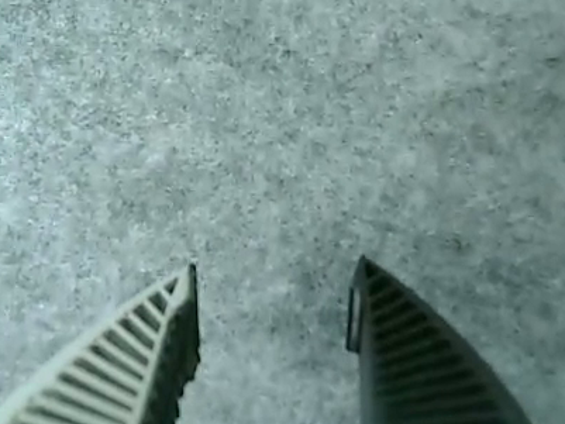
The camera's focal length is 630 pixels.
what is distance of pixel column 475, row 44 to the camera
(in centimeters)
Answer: 18.2 centimeters from the camera.
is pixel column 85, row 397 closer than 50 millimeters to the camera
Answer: no
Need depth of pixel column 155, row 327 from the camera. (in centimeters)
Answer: The depth is 11.0 centimeters.
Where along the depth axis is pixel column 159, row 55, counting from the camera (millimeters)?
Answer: It's about 183 millimeters away.
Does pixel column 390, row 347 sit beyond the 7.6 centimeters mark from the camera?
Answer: yes
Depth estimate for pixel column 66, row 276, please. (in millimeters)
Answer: About 176 millimeters from the camera.
